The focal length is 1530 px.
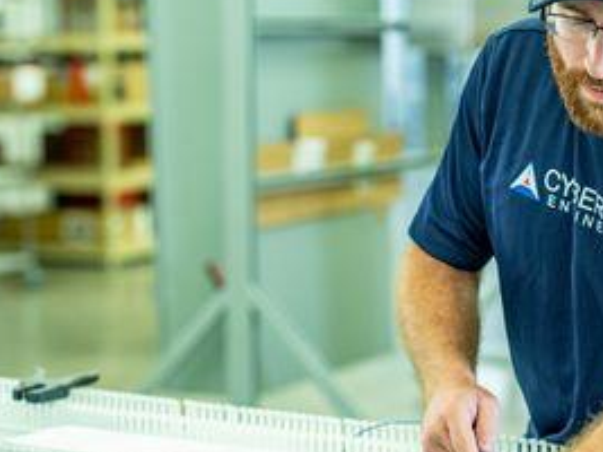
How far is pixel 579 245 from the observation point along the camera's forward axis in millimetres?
1924

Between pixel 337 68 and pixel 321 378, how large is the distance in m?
1.30

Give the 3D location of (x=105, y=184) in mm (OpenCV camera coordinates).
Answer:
(-1258, -268, 9906)

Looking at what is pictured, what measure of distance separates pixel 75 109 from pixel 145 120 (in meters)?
0.65

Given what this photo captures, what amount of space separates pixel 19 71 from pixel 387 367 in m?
3.78

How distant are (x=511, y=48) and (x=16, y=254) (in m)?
8.10

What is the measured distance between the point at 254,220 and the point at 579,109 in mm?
3220

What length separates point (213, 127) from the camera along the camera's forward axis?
5.40 metres

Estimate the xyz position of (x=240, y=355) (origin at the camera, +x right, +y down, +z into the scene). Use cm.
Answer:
(-20, 43, 512)

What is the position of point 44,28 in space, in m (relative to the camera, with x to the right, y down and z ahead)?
(-1.86, -1.43, 11.18)

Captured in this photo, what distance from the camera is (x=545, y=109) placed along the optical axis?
2001mm

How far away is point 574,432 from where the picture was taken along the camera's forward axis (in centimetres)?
198

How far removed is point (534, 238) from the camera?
6.51 ft

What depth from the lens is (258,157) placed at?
5191 mm

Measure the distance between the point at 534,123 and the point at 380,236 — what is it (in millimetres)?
4433

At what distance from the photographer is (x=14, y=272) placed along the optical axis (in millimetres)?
9688

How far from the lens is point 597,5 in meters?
1.71

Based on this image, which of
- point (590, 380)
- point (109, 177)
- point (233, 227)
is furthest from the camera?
point (109, 177)

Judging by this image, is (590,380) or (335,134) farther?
(335,134)

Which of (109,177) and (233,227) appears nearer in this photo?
(233,227)

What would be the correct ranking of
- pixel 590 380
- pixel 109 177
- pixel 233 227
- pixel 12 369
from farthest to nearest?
pixel 109 177 → pixel 12 369 → pixel 233 227 → pixel 590 380

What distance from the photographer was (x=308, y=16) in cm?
557

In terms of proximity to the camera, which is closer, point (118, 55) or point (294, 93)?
point (294, 93)
